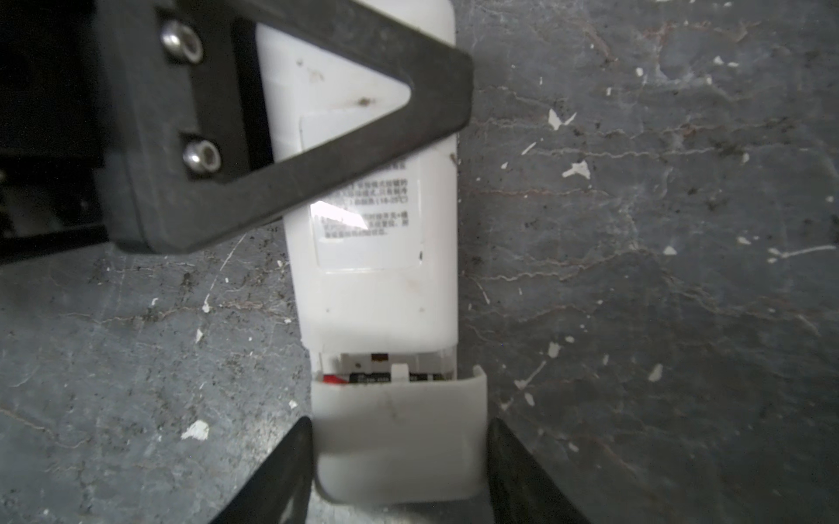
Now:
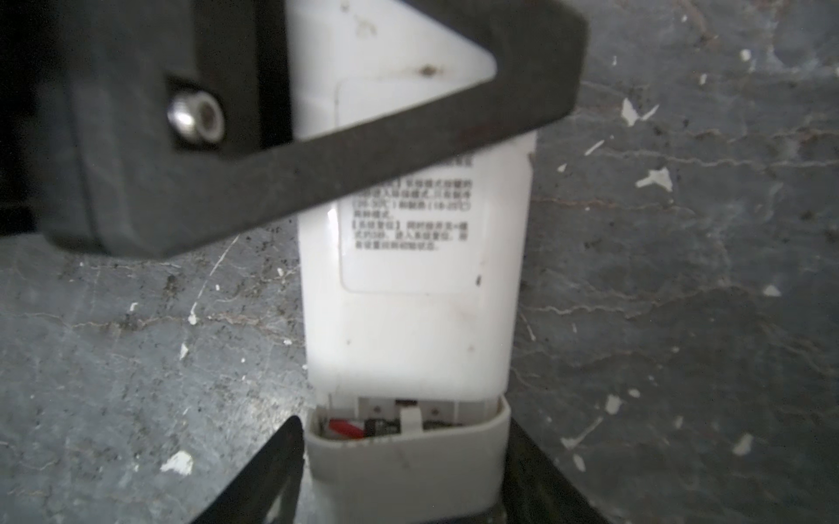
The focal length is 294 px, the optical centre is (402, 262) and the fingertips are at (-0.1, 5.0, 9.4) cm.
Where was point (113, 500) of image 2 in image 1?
[140, 467]
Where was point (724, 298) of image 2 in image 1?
[634, 259]
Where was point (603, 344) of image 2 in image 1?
[543, 302]
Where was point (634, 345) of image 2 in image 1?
[567, 301]
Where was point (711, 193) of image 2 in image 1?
[620, 178]
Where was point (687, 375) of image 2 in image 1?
[609, 321]
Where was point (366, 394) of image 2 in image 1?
[346, 351]
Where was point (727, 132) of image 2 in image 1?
[629, 131]
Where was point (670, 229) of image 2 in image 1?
[590, 208]
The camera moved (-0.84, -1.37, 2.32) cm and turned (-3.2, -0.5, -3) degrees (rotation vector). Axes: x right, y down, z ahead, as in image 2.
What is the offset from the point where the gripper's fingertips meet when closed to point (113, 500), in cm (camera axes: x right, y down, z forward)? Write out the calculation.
Same point in image 1: (140, 467)
Lens distortion: small
Without the rotation = (140, 467) rotated by (3.2, 0.5, 3) degrees = (144, 429)
Parallax in y = 429 − 500 = -71 px
Pixels from centre = 429 − 262 = 167 px
Depth = (focal length × move down − pixels from centre × move ahead) ÷ parallax = (294 × (-1.37) − 167 × 2.32) ÷ (-71) = (-402.78 − 387.44) ÷ (-71) = -790.22 ÷ (-71) = 11.1 cm
Right of the camera ≈ -11.0 cm
Down from the camera ≈ 8.5 cm
Offset = (right, down, depth) − fingertips = (-11.0, 8.5, 11.1) − (-0.1, 5.0, 9.4) = (-10.9, 3.5, 1.7) cm
Between the fingers? no
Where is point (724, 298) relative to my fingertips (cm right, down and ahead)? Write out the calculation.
Same point in image 1: (634, 259)
Lens distortion: small
Without the rotation = (634, 259) rotated by (3.2, 0.5, 3) degrees = (639, 255)
Parallax in x = 639 − 724 = -85 px
Pixels from centre = 639 − 402 = 237 px
Depth = (focal length × move right − pixels from centre × move ahead) ÷ parallax = (294 × (-0.84) − 237 × 2.32) ÷ (-85) = (-246.96 − 549.84) ÷ (-85) = -796.8 ÷ (-85) = 9.4 cm
Right of the camera = (x − centre x) × depth ÷ focal length = (724 − 402) × 9.4 ÷ 294 = 10.3 cm
Down from the camera = (y − centre y) × depth ÷ focal length = (298 − 262) × 9.4 ÷ 294 = 1.2 cm
Offset = (right, down, depth) − fingertips = (10.3, 1.2, 9.4) − (-0.1, 5.0, 9.4) = (10.4, -3.8, 0.0) cm
Between the fingers? no
